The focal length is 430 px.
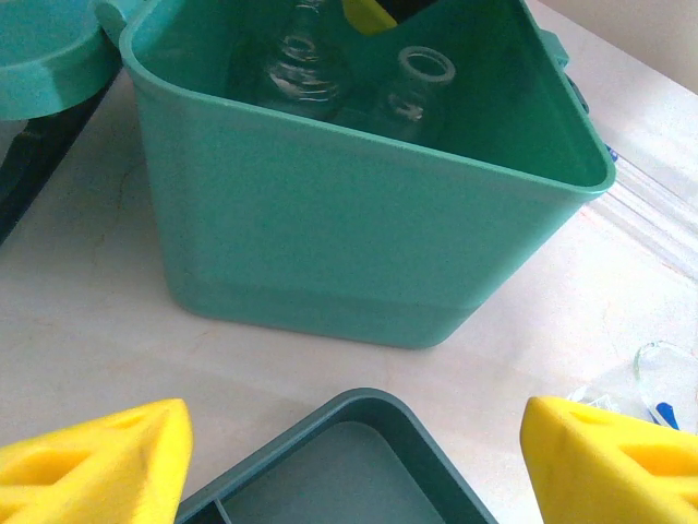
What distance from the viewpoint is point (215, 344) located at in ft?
0.65

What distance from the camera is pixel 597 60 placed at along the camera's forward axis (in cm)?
56.8

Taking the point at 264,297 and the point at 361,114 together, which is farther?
the point at 361,114

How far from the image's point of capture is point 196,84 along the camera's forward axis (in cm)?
18.7

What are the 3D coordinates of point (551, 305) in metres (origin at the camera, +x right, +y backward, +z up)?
(0.128, -0.271, -0.028)

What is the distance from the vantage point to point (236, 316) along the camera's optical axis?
0.20m

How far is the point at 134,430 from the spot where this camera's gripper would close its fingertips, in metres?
0.04

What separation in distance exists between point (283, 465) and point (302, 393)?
3.2 centimetres

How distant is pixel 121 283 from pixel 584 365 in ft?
0.83

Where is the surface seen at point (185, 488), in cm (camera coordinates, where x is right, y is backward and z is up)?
(-6.2, -16.0, -8.5)

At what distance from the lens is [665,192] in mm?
404

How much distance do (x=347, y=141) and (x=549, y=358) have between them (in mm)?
195

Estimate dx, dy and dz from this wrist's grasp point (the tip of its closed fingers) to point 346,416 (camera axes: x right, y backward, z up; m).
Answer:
(-0.003, -0.089, -0.031)

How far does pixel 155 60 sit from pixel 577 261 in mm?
289

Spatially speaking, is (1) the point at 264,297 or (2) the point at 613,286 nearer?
(1) the point at 264,297

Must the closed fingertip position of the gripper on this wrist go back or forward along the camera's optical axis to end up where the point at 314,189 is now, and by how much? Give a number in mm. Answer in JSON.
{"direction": "forward", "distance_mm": 36}

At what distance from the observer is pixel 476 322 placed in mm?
246

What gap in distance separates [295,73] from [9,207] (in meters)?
0.16

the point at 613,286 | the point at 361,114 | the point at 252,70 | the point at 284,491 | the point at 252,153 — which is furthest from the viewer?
the point at 361,114

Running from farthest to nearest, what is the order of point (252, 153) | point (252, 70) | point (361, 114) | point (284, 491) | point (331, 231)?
point (361, 114) → point (252, 70) → point (284, 491) → point (331, 231) → point (252, 153)

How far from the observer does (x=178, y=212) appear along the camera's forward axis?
14.2 centimetres

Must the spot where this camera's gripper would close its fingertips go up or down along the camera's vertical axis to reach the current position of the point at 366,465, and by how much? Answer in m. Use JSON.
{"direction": "down", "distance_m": 0.051}

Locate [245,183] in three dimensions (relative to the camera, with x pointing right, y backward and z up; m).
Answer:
(-0.031, -0.128, 0.023)

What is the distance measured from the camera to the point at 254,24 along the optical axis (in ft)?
0.86

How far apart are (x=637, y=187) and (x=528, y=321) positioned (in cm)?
23.5

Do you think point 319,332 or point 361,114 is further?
point 361,114

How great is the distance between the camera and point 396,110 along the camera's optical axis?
0.854 feet
